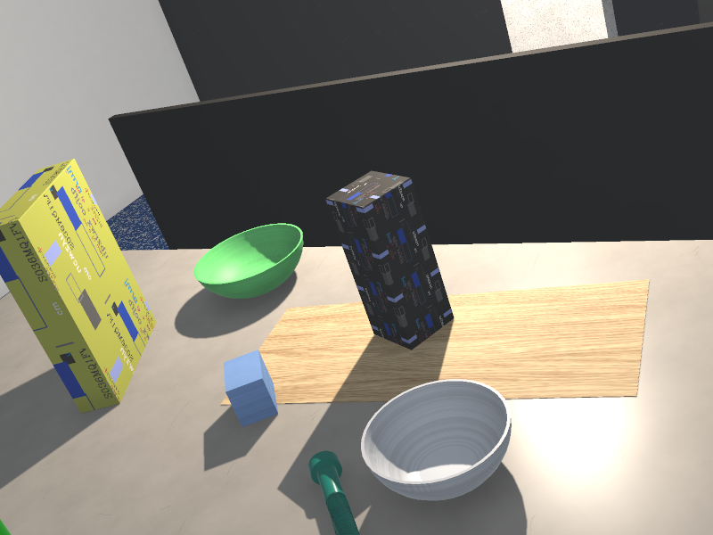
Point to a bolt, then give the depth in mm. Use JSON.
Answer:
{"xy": [332, 491], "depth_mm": 769}

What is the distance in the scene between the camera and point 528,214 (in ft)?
4.529

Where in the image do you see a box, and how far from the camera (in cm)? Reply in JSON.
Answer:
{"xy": [391, 258], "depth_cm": 92.6}

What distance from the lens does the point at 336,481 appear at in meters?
0.782

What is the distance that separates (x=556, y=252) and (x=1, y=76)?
3.007m

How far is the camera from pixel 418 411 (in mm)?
823

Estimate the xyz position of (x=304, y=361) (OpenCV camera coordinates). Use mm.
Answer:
(-64, 115, 1025)

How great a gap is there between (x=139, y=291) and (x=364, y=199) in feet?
1.521

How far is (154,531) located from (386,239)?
385 mm

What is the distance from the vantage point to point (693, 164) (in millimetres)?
1199

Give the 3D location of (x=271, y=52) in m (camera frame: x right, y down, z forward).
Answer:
(-0.402, -1.018, 3.956)

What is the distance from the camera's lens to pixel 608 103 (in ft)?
3.974

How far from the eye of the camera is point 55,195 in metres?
1.054

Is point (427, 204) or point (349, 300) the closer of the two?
point (349, 300)

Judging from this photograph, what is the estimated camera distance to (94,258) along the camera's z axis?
43.80 inches

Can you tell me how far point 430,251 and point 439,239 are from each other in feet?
1.792

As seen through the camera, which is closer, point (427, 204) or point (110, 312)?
point (110, 312)

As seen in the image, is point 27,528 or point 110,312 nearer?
point 27,528

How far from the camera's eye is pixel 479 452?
0.783 meters
